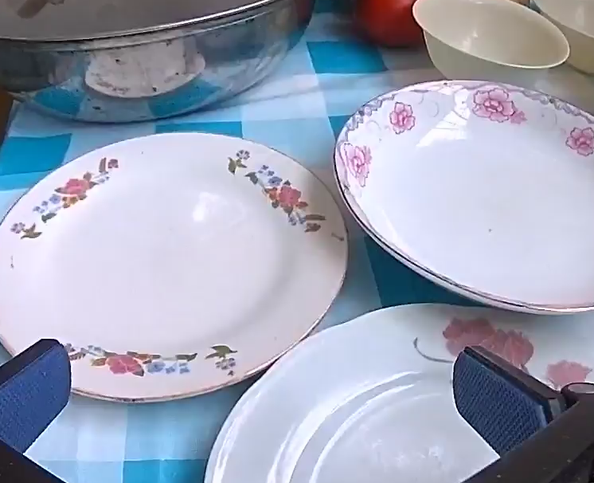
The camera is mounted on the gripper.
Input: I'd like to know the distance between the surface at x=400, y=475 and the surface at x=221, y=159. Roughly is fine. Reply in plain English.
Output: That's roughly 0.20 m.
Input: So how far is the surface at x=404, y=371 from the surface at x=16, y=133? Roughly is fine. Reply in plain English.
Output: Best guess: 0.30 m.
Input: Camera distance of the surface at x=404, y=371? Roughly is fine. Reply in plain English.
Output: I'd say 0.23 m.
Input: the depth at the surface at x=400, y=475? Roughly is fine. Reply in plain English.
Output: 0.20 m or so.
Input: In three-dimensional space, how far apart are the surface at x=530, y=5 and the surface at x=295, y=174? Roughly is fine. Reply in plain English.
Output: Around 0.29 m, point to point.
Input: Work out whether the surface at x=530, y=5 or the surface at x=295, y=174 is the more distant one. Reply in plain English.
Output: the surface at x=530, y=5
